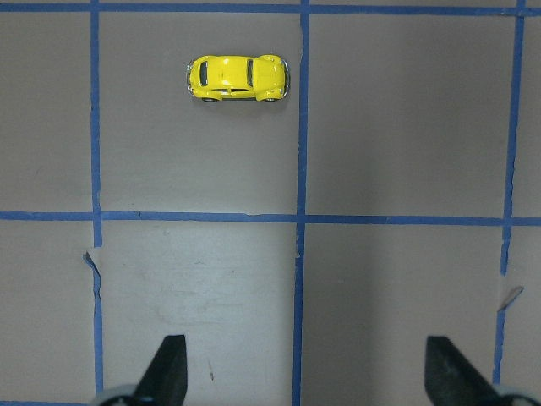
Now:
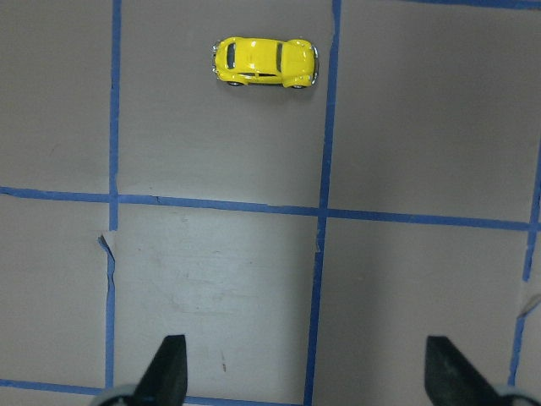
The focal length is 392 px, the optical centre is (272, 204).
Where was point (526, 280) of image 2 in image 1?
[503, 274]
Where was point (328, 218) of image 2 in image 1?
[306, 224]
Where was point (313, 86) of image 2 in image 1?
[285, 98]
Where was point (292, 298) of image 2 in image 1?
[275, 304]
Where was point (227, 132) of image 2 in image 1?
[204, 146]
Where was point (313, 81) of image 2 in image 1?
[284, 94]
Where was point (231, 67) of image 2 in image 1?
[204, 84]
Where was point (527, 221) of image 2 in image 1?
[501, 216]
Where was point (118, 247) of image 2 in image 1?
[103, 263]
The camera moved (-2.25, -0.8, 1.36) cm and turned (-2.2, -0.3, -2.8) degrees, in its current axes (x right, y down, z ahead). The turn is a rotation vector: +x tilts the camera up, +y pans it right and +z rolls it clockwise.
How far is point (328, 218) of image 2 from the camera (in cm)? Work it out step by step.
Same point in image 1: (306, 224)
Lens distortion: small
Corrected for the turn = (306, 224) rotated by (2.2, 0.3, 2.8) degrees = (307, 211)
Parallax in x = 307 - 328 = -21 px
Pixels from centre = 307 - 272 = 35 px
Depth = (focal length × move right - pixels from centre × move ahead) / parallax = (392 × (-2.25) - 35 × 1.36) / (-21) = (-882 - 47.6) / (-21) = -929.6 / (-21) = 44.3 cm
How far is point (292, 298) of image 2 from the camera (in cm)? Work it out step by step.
Same point in image 1: (275, 304)
Lens distortion: small
Corrected for the turn = (275, 304) rotated by (2.2, 0.3, 2.8) degrees = (273, 288)
Parallax in x = 273 - 292 = -19 px
Pixels from centre = 273 - 272 = 1 px
Depth = (focal length × move right - pixels from centre × move ahead) / parallax = (392 × (-2.25) - 1 × 1.36) / (-19) = (-882 - 1.36) / (-19) = -883.36 / (-19) = 46.5 cm
